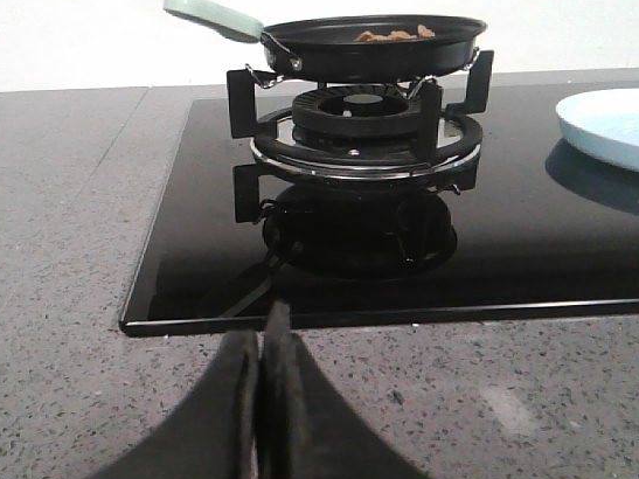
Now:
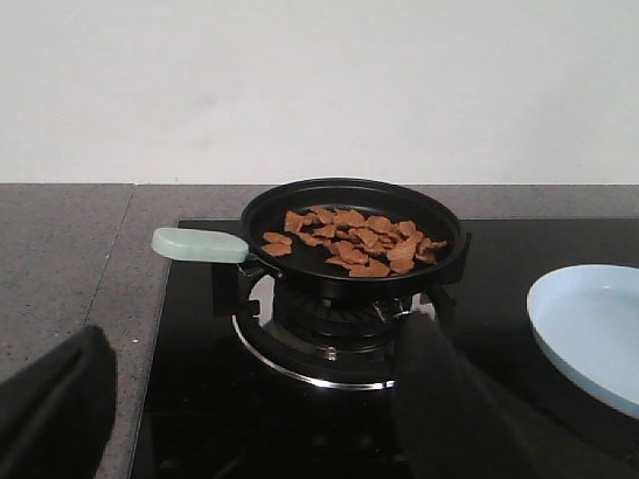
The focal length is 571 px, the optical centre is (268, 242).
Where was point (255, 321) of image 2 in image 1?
[274, 140]
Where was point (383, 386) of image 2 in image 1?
[410, 174]
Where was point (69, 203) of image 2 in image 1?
[83, 99]
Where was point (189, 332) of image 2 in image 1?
[207, 160]
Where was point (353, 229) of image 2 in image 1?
hidden
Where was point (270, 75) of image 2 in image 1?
out of view
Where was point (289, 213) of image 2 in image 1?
hidden
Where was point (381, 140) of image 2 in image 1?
hidden
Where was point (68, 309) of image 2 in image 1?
[84, 154]
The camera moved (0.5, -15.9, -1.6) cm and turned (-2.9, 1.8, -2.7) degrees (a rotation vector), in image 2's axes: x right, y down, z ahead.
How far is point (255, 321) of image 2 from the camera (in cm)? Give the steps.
In image 1: (274, 140)
Lens distortion: small
With the camera's turn undone = (274, 140) rotated by (2.9, -1.8, 2.7) degrees = (262, 110)
Shift in y = 110 - 321 = -211 px
Pixels from centre = 110 - 242 = -132 px
Depth = (focal length * move down - pixels from centre * move ahead) / shift = (571 * (-15.9) - (-132) * (-1.6)) / (-211) = (-9078.9 - 211.2) / (-211) = -9290.1 / (-211) = 44.0 cm
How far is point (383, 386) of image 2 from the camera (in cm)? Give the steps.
In image 1: (410, 174)
Lens distortion: small
With the camera's turn undone = (410, 174) rotated by (2.9, -1.8, 2.7) degrees = (396, 151)
Shift in y = 151 - 386 = -235 px
Pixels from centre = 151 - 242 = -91 px
Depth = (focal length * move down - pixels from centre * move ahead) / shift = (571 * (-15.9) - (-91) * (-1.6)) / (-235) = (-9078.9 - 145.6) / (-235) = -9224.5 / (-235) = 39.3 cm
